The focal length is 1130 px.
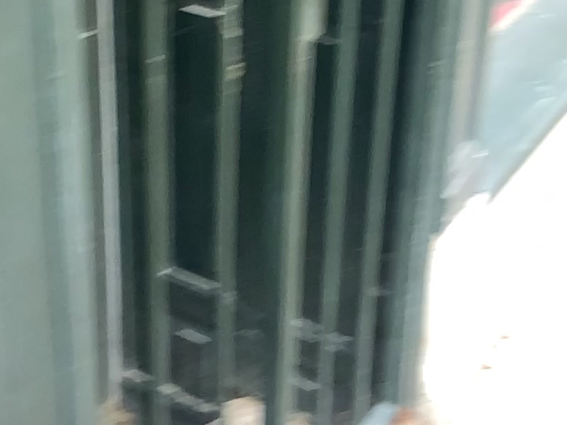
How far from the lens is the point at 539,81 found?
2.39 meters

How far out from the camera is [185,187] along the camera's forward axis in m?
1.24

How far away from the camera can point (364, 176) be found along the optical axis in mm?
1871

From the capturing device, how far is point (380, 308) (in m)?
1.99

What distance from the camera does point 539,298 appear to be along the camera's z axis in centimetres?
242

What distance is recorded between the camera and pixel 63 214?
925mm

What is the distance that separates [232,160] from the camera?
1.30 meters
